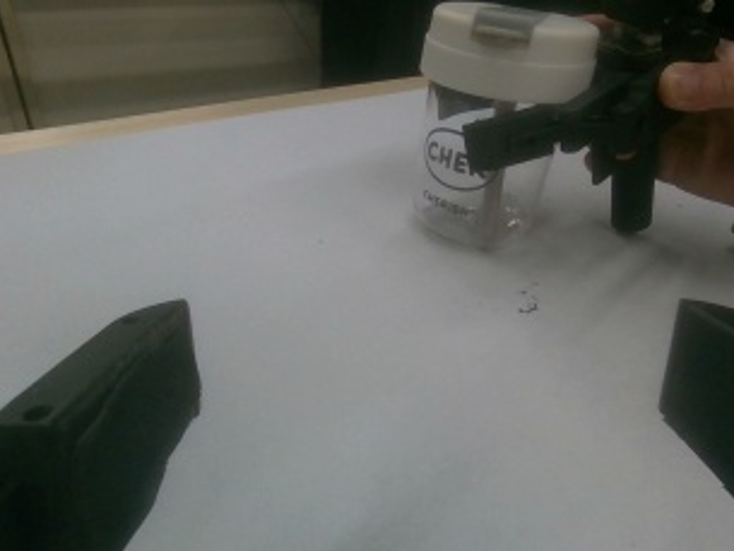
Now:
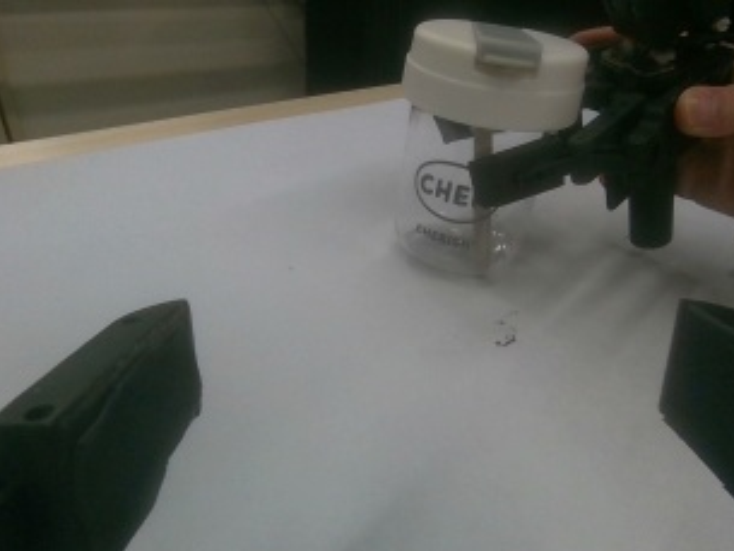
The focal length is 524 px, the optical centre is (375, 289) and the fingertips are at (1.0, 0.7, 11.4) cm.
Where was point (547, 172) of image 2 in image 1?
[538, 138]
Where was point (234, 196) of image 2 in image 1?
[257, 177]
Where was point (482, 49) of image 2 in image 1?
[477, 19]
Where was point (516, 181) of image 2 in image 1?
[508, 145]
